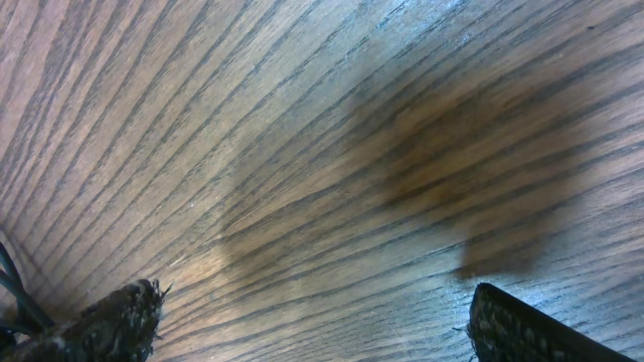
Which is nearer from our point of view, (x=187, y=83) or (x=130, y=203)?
(x=187, y=83)

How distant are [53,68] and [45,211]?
7.4 centimetres

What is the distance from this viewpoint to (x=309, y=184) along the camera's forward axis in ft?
0.375

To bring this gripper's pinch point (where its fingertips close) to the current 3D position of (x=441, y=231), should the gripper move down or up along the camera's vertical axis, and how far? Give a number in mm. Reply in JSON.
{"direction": "up", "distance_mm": 18}

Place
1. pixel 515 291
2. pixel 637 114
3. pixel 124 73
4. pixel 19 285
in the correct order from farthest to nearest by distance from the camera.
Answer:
pixel 19 285 → pixel 124 73 → pixel 515 291 → pixel 637 114

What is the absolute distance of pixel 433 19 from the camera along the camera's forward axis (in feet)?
0.292

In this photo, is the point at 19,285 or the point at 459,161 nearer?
the point at 459,161

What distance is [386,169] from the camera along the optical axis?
10.5 centimetres

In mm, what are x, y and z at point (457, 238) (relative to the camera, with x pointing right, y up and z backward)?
(44, -19, -104)

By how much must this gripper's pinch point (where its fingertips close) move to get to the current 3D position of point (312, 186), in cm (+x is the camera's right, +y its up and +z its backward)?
(-0.2, 3.2, -1.9)

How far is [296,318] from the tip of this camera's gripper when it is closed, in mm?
45

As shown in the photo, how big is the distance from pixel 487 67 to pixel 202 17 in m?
0.090

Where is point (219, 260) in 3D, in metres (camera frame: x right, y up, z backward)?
(-0.042, -0.034, -0.137)

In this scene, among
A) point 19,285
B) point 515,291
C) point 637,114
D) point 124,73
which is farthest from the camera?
point 19,285

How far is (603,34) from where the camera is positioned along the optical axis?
7.9 cm

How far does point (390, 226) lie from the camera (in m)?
0.110

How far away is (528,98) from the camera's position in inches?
3.43

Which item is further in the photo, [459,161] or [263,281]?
[263,281]

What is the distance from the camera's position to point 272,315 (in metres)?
0.137

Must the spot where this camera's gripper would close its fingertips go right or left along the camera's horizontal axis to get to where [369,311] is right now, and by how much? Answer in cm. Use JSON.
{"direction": "right", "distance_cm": 1.9}

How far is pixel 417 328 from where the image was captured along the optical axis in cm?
11.8

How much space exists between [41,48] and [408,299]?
0.176 meters

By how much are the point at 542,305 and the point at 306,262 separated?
7.9 centimetres

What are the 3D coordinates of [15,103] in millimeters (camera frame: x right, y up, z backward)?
(-138, 35, -147)

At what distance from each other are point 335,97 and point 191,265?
0.318 ft

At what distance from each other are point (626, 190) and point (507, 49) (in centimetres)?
4.9

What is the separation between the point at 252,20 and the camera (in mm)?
104
